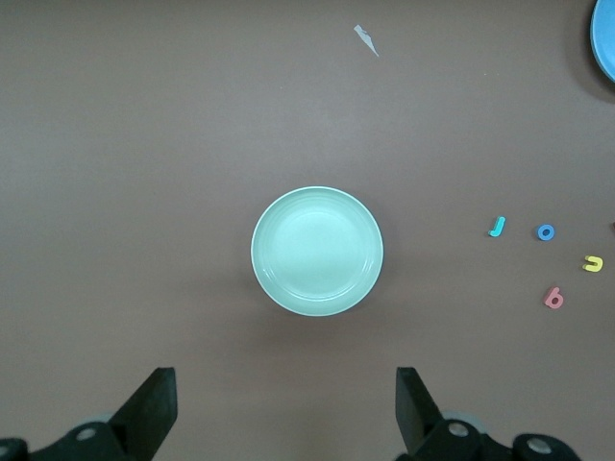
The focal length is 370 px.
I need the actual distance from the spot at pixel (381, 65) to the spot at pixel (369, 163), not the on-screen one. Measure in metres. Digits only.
0.143
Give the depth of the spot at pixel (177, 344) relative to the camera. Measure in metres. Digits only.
0.604
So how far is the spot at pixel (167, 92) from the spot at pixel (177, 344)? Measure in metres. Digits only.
0.394
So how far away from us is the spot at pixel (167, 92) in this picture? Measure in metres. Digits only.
0.552
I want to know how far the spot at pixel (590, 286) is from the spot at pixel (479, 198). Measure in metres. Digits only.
0.231
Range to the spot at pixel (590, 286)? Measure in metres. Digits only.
0.585
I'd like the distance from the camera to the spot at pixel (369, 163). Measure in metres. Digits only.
0.564
